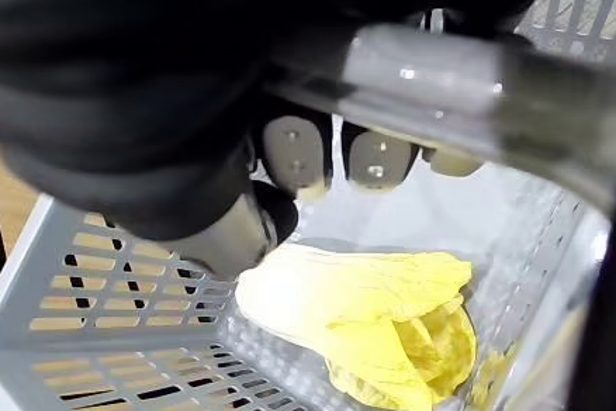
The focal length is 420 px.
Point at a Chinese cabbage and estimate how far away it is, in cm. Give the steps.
Pixel: (356, 311)
Opposite edges: (334, 384), (383, 252)
Size in the image = √((383 − 334)² + (384 − 252)²) = 141 px
Real size ≈ 10.6 cm
Distance from the camera = focal length × real size / size in the image = 420 × 10.6 / 141 = 31.6 cm
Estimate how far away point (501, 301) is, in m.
0.285
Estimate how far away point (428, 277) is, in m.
0.305
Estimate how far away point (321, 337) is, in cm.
31.2
